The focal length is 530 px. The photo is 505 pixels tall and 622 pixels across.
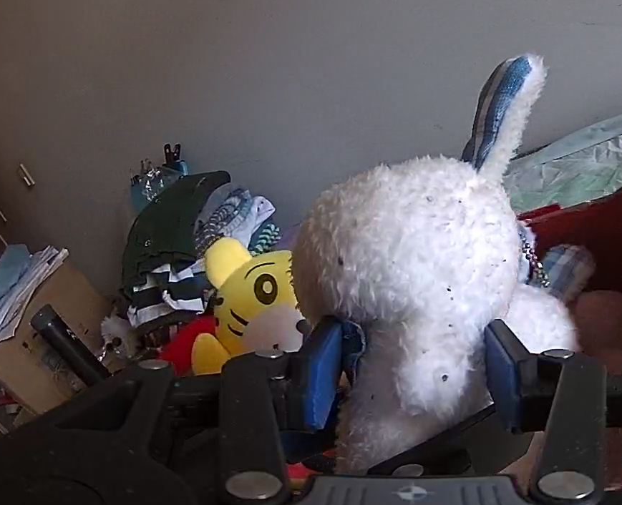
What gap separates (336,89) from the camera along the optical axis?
806mm

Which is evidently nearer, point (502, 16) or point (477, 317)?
point (477, 317)

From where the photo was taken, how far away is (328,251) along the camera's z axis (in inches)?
5.25

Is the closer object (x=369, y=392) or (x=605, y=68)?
(x=369, y=392)

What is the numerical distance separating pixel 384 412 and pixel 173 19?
0.929m

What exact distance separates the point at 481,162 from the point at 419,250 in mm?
37

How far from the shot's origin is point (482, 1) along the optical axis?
598mm

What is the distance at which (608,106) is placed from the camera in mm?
592

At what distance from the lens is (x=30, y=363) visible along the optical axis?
1159 millimetres

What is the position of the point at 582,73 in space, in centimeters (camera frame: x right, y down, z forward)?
(33.6, -22.4, 58.4)

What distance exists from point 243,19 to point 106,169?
2.264 feet

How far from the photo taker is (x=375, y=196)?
0.132m

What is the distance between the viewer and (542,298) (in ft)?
0.763

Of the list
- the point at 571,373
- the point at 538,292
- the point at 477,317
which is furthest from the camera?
the point at 538,292

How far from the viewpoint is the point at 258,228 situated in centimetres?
90.3

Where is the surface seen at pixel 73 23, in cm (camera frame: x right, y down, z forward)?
(-56.3, -49.1, 105.8)

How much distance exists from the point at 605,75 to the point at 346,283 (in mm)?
608

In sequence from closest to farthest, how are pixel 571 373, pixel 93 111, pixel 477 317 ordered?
pixel 571 373 < pixel 477 317 < pixel 93 111

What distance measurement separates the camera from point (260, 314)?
344 millimetres

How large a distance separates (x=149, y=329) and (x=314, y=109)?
46.4cm

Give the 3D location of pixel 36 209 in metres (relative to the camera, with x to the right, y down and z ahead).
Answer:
(-1.024, -0.133, 1.801)

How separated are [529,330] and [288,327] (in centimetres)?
15.9
